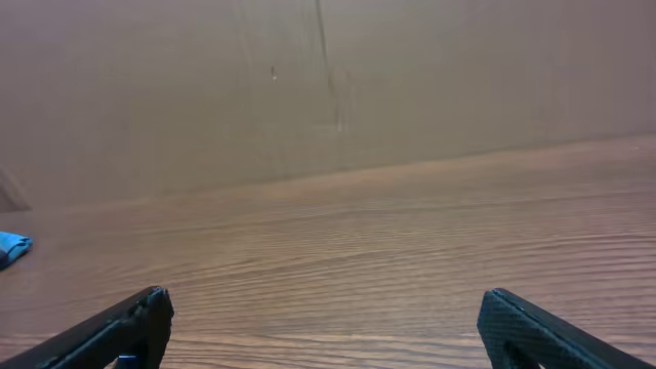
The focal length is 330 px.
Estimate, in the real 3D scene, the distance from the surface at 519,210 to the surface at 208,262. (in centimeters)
Somewhere around 42.0 cm.
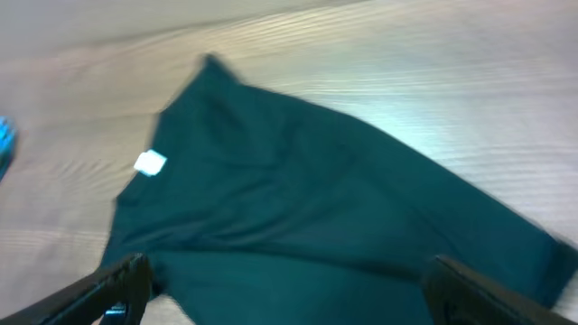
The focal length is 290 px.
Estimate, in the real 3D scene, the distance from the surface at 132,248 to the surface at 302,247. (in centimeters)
Somewhere around 28.4 cm.
